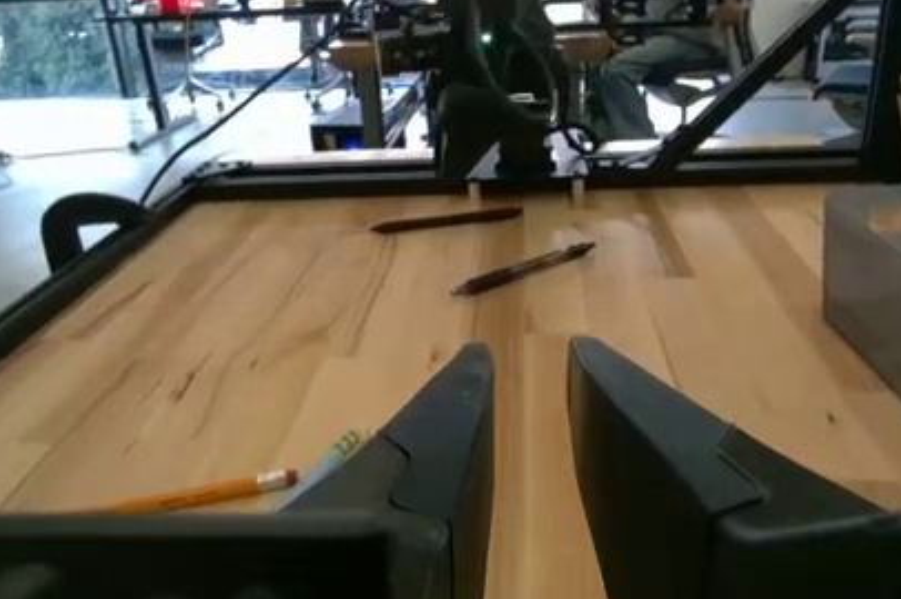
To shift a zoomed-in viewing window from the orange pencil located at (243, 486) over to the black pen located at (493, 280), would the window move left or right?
right
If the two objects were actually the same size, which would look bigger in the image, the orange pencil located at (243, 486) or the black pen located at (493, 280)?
the orange pencil
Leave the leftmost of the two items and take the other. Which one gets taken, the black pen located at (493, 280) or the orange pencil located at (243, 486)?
the black pen
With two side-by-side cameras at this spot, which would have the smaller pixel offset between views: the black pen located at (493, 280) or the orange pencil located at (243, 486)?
the black pen
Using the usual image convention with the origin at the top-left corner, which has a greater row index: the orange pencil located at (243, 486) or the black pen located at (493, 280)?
the orange pencil
